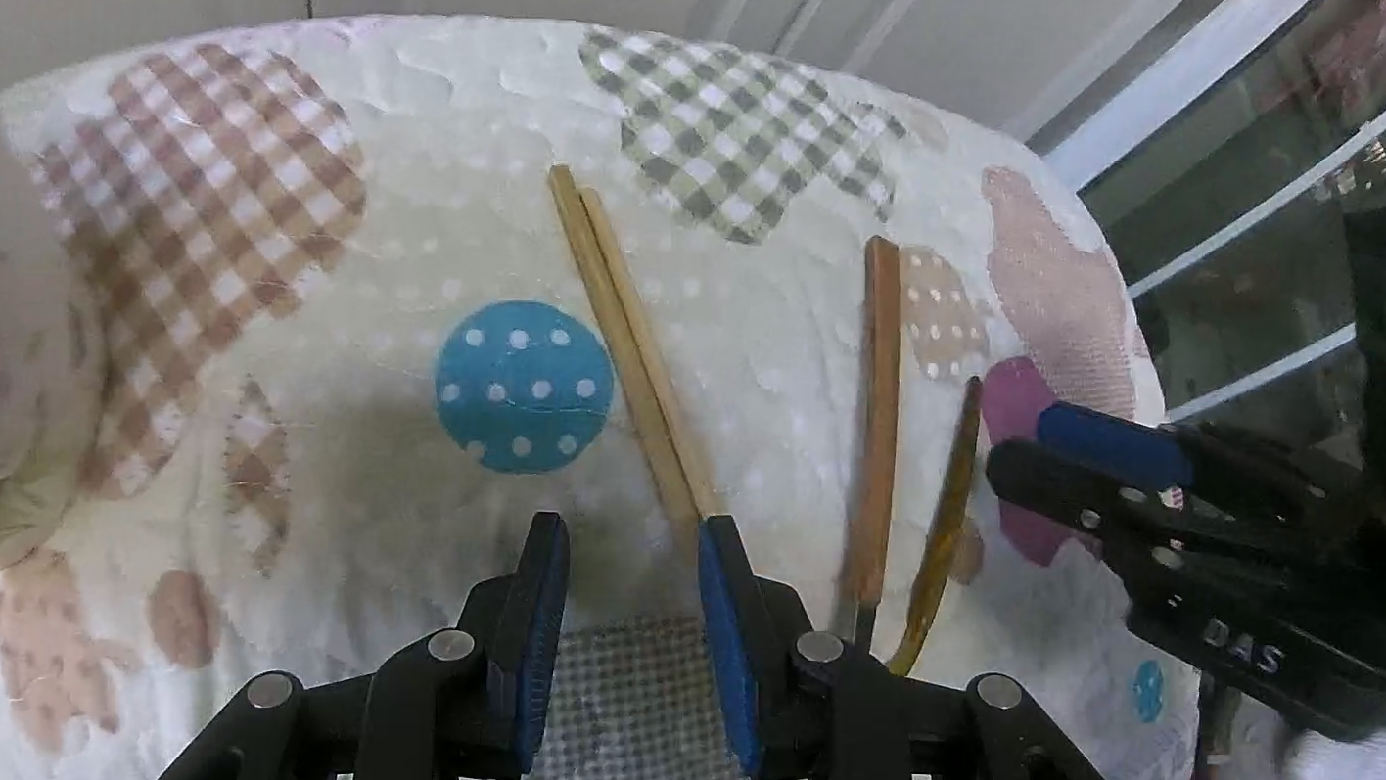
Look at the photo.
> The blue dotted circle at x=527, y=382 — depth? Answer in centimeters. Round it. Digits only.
14
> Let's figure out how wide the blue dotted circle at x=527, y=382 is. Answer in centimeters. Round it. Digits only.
4
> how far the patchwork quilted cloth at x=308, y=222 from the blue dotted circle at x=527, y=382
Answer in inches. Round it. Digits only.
3
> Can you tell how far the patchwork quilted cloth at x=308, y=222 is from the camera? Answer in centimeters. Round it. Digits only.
13
